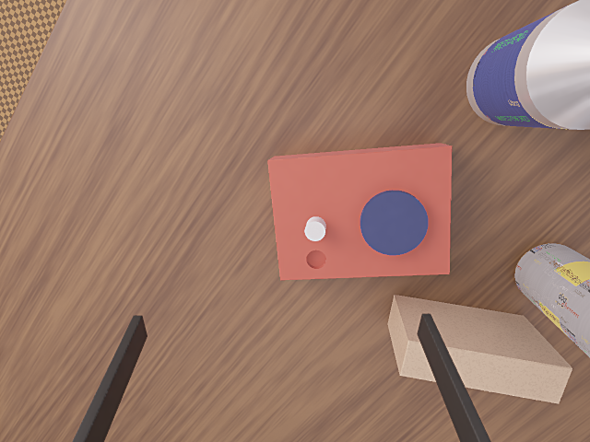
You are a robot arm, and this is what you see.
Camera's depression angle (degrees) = 73
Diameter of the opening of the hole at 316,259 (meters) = 0.017
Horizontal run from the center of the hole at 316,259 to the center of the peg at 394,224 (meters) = 0.069
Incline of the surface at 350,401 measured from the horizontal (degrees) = 0
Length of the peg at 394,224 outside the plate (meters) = 0.008
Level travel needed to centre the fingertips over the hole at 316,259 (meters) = 0.048
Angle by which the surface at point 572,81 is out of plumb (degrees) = 36
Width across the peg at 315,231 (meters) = 0.016
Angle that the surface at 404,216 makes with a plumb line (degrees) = 90
